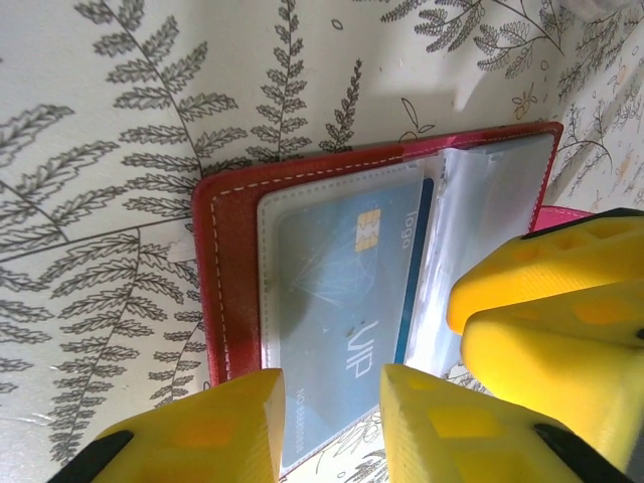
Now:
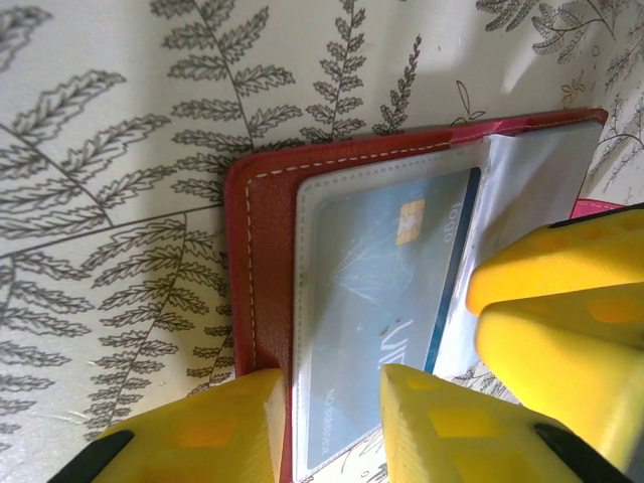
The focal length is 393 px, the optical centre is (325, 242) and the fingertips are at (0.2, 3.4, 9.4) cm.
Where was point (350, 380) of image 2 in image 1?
[320, 379]
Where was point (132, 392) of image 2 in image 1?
[95, 395]
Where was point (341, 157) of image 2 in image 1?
[299, 173]
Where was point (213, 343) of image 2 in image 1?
[174, 348]
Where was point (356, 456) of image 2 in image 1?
[331, 456]
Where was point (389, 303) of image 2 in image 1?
[353, 306]
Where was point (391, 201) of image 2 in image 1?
[348, 212]
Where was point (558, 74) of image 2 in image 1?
[508, 88]
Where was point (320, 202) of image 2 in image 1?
[279, 215]
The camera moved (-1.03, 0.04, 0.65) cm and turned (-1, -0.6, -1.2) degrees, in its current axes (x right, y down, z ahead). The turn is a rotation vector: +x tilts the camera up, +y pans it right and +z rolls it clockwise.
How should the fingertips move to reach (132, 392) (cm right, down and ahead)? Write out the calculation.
In image 1: (95, 395)
Lens distortion: small
Without the rotation = (95, 395) rotated by (1, 0.6, 1.2) degrees = (99, 382)
Shift in x = 99 − 132 = -33 px
Pixels from centre = 99 − 325 = -226 px
Depth = (focal length × move right − pixels from centre × move ahead) / shift = (393 × (-1.03) − (-226) × 0.65) / (-33) = (-404.79 − (-146.9)) / (-33) = -257.89 / (-33) = 7.8 cm
Right of the camera = (x − centre x) × depth / focal length = (132 − 325) × 7.8 / 393 = -3.8 cm
Down from the camera = (y − centre y) × depth / focal length = (392 − 242) × 7.8 / 393 = 3.0 cm
Offset = (right, down, depth) − fingertips = (-3.8, 3.0, 7.8) − (0.2, 3.4, 9.4) = (-4.0, -0.4, -1.6) cm
Between the fingers? maybe
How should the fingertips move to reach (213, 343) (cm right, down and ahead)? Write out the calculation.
In image 1: (174, 348)
Lens distortion: small
Without the rotation = (174, 348) rotated by (1, 0.6, 1.2) degrees = (177, 337)
Shift in x = 177 − 213 = -36 px
Pixels from centre = 177 − 325 = -148 px
Depth = (focal length × move right − pixels from centre × move ahead) / shift = (393 × (-1.03) − (-148) × 0.65) / (-36) = (-404.79 − (-96.2)) / (-36) = -308.59 / (-36) = 8.6 cm
Right of the camera = (x − centre x) × depth / focal length = (213 − 325) × 8.6 / 393 = -2.5 cm
Down from the camera = (y − centre y) × depth / focal length = (343 − 242) × 8.6 / 393 = 2.2 cm
Offset = (right, down, depth) − fingertips = (-2.5, 2.2, 8.6) − (0.2, 3.4, 9.4) = (-2.7, -1.2, -0.8) cm
Between the fingers? maybe
